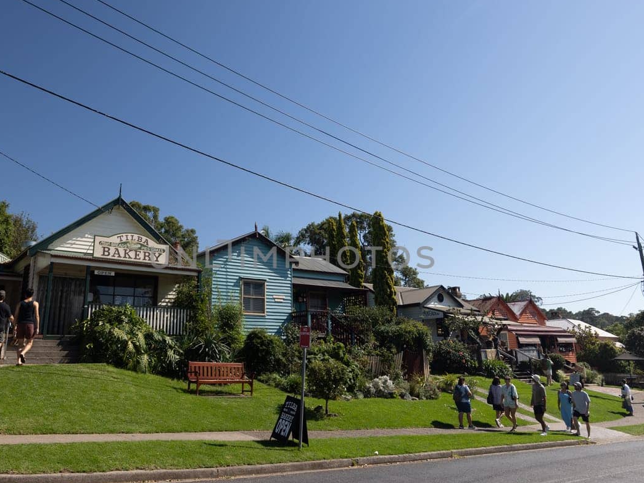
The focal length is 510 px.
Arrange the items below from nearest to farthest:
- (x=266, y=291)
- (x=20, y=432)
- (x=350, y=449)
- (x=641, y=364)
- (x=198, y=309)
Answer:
1. (x=20, y=432)
2. (x=350, y=449)
3. (x=198, y=309)
4. (x=266, y=291)
5. (x=641, y=364)

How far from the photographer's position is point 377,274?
3201 centimetres

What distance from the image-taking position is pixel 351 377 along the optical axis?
58.0 feet

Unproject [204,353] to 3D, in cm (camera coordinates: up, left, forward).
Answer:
(-397, 415, 1753)

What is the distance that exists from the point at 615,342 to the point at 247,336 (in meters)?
49.8

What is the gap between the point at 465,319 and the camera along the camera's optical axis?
103 ft

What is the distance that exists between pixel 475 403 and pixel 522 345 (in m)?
22.4

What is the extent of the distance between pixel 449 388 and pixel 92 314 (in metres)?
15.3

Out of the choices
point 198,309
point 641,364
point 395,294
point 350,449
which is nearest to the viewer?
point 350,449

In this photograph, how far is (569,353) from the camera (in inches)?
1796

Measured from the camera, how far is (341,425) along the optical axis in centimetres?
1369

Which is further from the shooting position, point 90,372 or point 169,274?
point 169,274

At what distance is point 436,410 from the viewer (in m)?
18.0

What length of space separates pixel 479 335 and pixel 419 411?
16308mm

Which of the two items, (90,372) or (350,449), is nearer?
(350,449)

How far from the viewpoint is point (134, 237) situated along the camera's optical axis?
20.5m

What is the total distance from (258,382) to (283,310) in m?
7.11

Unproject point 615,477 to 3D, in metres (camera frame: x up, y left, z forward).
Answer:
(-4.25, -5.23, 9.34)

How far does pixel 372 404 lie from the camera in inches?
666

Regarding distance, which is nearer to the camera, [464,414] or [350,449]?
[350,449]

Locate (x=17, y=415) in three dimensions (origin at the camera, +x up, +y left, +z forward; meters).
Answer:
(-3.46, 6.05, 9.62)

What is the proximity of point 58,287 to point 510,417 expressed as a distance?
1739 centimetres

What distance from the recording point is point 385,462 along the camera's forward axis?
10.5 meters
